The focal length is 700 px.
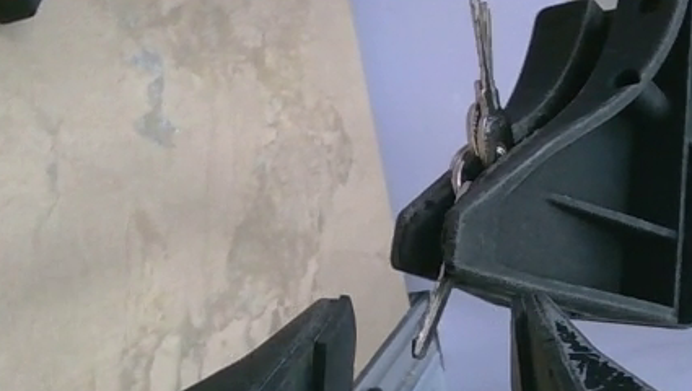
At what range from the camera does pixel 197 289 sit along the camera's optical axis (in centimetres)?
44.1

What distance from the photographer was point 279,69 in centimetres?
56.9

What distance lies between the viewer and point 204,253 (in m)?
0.452

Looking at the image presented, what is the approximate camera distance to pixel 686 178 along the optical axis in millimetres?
183

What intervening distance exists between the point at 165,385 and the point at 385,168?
0.432 meters

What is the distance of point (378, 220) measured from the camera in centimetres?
72.7

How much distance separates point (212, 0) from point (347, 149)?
22.1cm

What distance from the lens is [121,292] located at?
1.254 ft

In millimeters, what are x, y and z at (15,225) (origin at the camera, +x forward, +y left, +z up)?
(330, 140, -13)

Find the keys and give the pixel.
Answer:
[481, 83]

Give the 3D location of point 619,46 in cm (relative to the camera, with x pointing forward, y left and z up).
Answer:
(19.1, -7.9, 4.3)

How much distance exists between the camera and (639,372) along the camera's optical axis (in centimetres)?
73.3

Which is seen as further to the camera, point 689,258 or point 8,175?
point 8,175

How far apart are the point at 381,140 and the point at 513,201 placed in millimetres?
635

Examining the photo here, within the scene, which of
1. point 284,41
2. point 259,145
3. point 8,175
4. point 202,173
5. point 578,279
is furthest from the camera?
point 284,41

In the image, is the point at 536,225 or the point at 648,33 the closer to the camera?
the point at 536,225

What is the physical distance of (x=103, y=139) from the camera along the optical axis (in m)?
0.386

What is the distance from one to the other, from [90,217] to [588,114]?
275 mm
